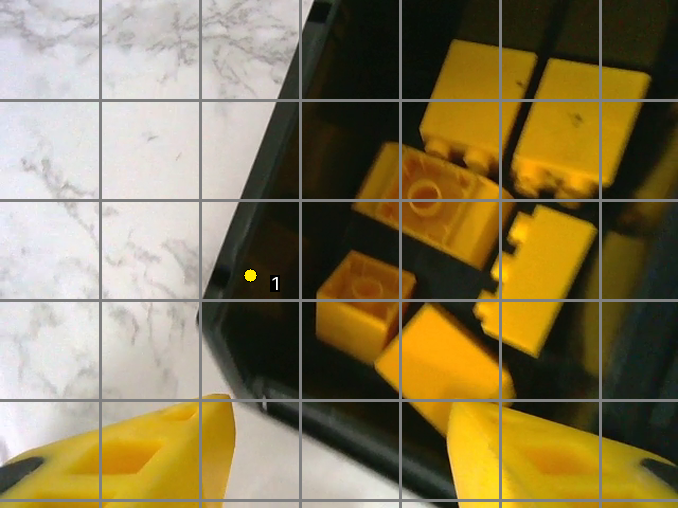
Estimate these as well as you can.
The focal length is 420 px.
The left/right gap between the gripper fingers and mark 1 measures 3cm to the left.
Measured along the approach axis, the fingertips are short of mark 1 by 5cm.
